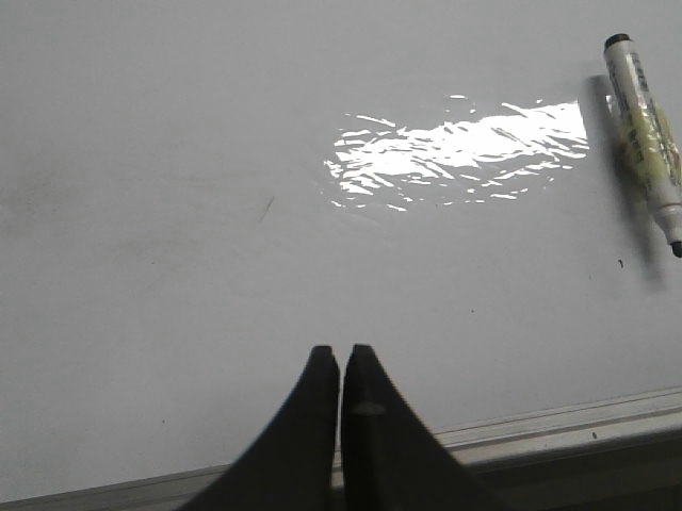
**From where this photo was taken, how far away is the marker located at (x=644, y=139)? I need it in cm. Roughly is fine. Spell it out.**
Twenty-seven centimetres

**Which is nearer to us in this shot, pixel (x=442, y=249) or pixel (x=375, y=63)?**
Pixel (x=442, y=249)

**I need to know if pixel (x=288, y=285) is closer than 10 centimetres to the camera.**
No

